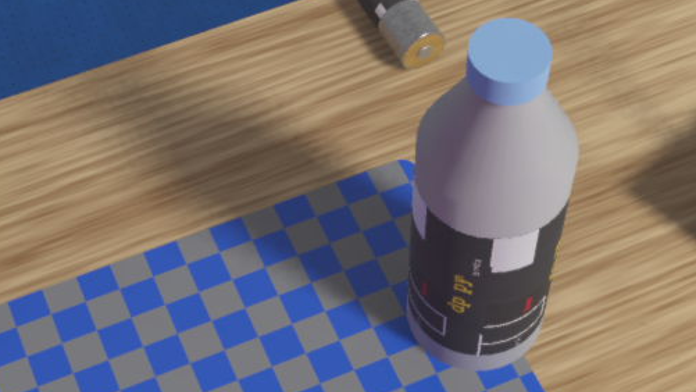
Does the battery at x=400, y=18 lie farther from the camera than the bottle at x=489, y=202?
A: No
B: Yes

B

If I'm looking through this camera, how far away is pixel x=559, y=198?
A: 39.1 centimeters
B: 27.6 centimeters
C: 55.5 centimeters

C

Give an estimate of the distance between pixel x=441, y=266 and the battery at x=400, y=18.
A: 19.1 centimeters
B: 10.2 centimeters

A

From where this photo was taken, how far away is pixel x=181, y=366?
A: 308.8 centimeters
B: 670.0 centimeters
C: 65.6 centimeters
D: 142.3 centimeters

C

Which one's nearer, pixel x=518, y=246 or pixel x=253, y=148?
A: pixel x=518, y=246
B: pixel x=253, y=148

A

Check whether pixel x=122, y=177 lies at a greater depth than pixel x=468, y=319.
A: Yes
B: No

A

